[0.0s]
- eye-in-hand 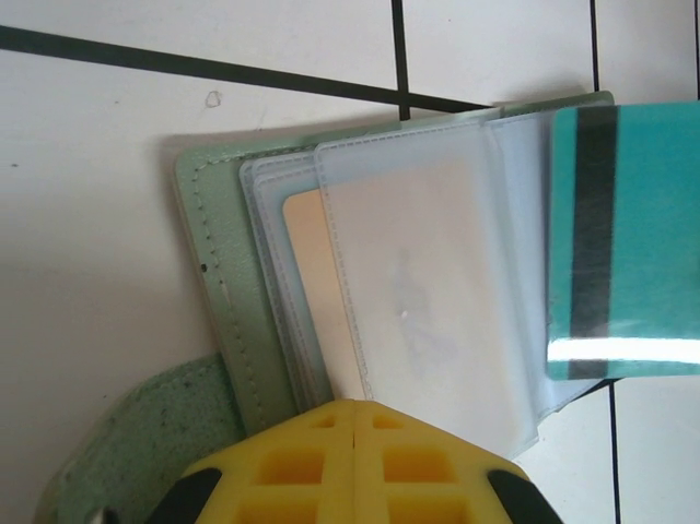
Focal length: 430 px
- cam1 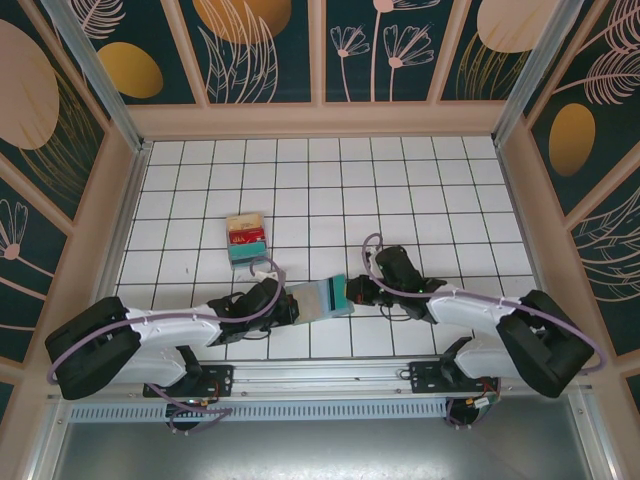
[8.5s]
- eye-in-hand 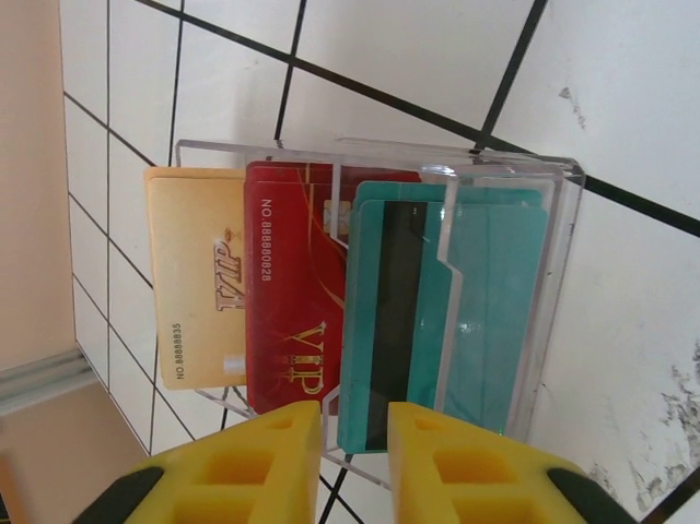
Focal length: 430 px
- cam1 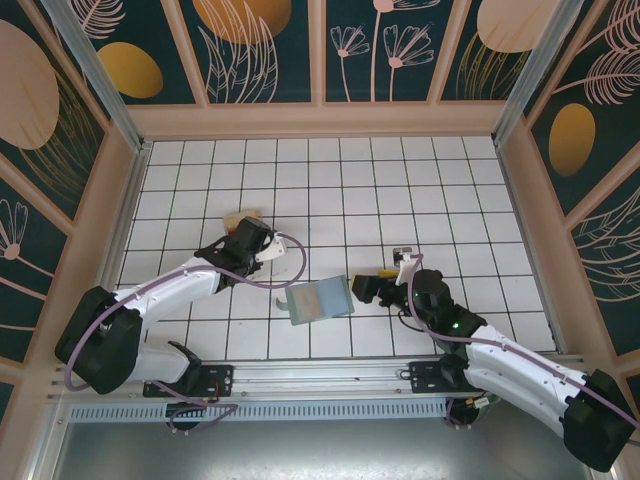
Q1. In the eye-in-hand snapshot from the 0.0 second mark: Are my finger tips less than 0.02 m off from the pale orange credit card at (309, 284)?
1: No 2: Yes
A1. 1

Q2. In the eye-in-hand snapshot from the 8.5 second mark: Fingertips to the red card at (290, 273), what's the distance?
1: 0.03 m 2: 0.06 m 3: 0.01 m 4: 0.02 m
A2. 2

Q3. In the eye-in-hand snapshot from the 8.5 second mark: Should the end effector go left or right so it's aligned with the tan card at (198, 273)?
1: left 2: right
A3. 1

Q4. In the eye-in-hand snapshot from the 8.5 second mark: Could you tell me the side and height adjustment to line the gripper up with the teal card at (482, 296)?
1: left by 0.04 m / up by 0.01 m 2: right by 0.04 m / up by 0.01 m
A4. 2

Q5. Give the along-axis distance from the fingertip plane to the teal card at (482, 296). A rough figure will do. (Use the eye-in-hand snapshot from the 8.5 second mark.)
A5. 0.04 m.

